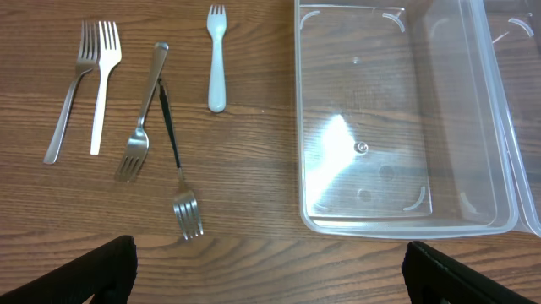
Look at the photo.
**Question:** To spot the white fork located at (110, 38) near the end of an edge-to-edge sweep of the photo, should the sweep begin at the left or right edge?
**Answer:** right

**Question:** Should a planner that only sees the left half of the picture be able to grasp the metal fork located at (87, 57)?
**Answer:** yes

